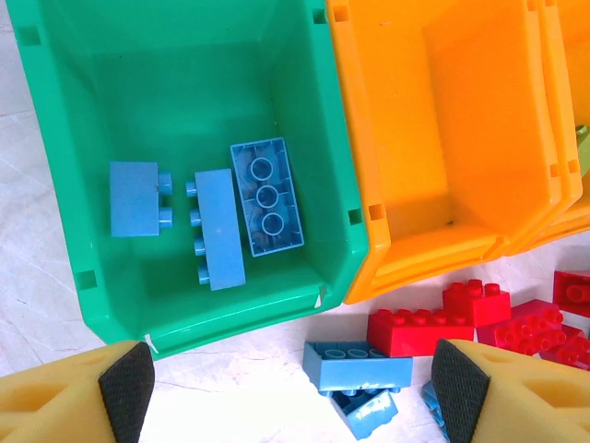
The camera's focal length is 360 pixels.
depth of pixel x=64, y=62: 14.3 centimetres
spatial distance the red lego seen at x=419, y=327 to the green container seen at x=346, y=197: 11.9 centimetres
camera depth of pixel x=525, y=165: 20.4 centimetres
the green container seen at x=346, y=197 z distance from camera: 16.3 centimetres
real distance pixel x=64, y=62 to pixel x=326, y=106: 10.8 centimetres
far object pixel x=436, y=234 vs pixel x=556, y=181: Pixel x=436, y=234
